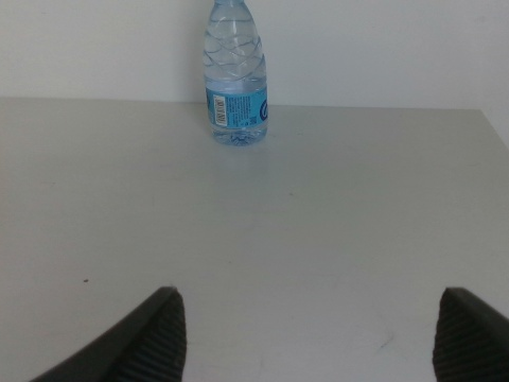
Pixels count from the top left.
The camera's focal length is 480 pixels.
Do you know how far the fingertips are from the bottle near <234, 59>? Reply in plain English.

That's about 40.8 cm.

